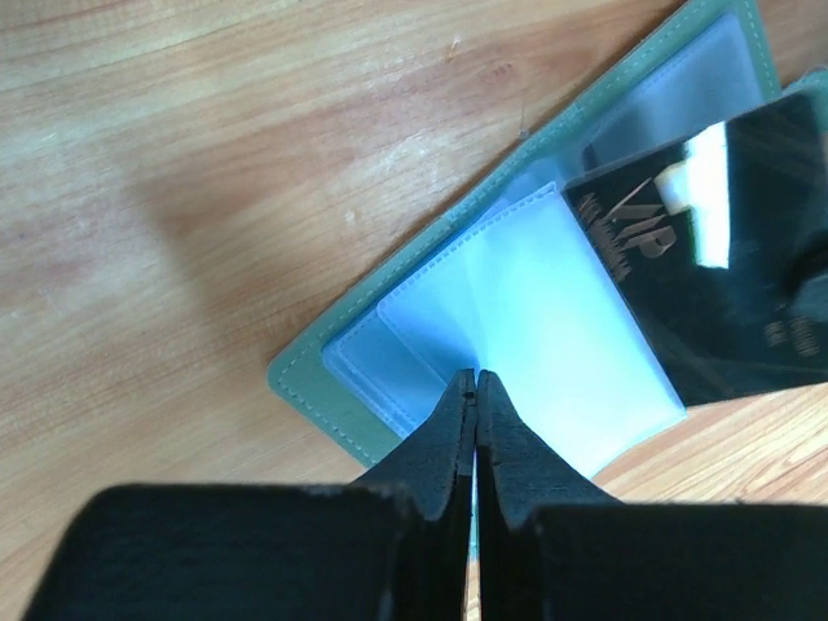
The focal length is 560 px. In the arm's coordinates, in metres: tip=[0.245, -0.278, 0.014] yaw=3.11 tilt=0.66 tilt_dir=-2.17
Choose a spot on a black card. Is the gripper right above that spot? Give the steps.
Black card: pixel (700, 216)
Going straight down, the gripper lands at: (462, 368)
Error right in the picture ≈ 0.050 m
Error up in the picture ≈ 0.045 m
Picture right, in the arm's axes = (cos(yaw), sin(yaw)) = (cos(3.11), sin(3.11)) = (-1.000, 0.032)
Picture up, in the arm's axes = (-sin(yaw), cos(yaw)) = (-0.032, -1.000)
Move = error right * picture right + error up * picture up = 0.050 * (-1.000, 0.032) + 0.045 * (-0.032, -1.000) = (-0.051, -0.043) m
Goal = tip + move = (0.245, -0.278) + (-0.051, -0.043) = (0.194, -0.321) m
Distance to move = sqrt((-0.051)^2 + (-0.043)^2) = 0.067 m
Lined up (within 0.02 m)? 0.067 >= 0.02, so no
